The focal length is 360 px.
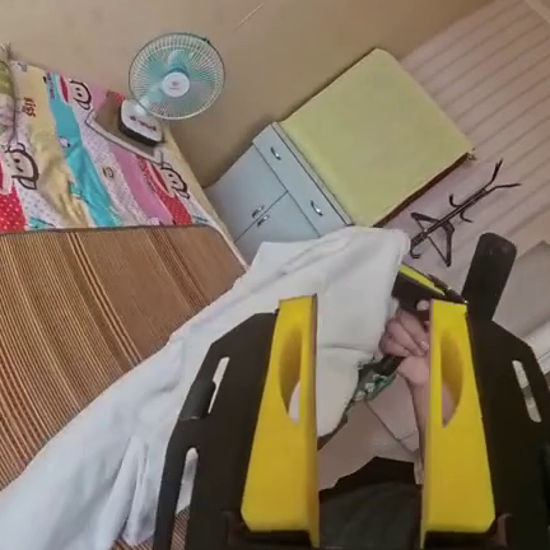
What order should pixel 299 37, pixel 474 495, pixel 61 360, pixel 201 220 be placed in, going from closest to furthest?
pixel 474 495
pixel 61 360
pixel 201 220
pixel 299 37

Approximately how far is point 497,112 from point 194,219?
2.060m

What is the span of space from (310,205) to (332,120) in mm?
546

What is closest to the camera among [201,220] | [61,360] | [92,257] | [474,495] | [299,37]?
[474,495]

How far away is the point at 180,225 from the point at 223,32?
0.928m

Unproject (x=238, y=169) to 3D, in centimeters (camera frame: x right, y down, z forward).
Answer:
(-22.4, -59.6, 205.0)

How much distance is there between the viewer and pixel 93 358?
0.488 meters

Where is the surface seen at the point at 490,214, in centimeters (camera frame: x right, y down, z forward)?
(132.2, -41.1, 194.6)

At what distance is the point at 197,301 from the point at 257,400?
0.707 metres

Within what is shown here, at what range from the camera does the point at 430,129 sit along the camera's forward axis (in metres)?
1.817

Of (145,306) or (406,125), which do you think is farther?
(406,125)

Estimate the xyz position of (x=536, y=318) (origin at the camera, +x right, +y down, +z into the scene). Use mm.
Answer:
(1655, 262, 1854)

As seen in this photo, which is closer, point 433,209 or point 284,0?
point 284,0

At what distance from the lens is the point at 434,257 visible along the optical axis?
6.844 feet

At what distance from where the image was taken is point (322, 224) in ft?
6.280

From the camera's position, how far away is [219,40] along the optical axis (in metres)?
1.347

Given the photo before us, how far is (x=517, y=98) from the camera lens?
1849 mm

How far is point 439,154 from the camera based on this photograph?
1812 millimetres

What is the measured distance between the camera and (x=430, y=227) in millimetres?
2051

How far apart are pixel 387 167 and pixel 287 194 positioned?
0.581m

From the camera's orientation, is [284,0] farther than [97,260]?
Yes

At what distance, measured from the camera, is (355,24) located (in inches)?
69.16

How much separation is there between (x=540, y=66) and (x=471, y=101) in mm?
606
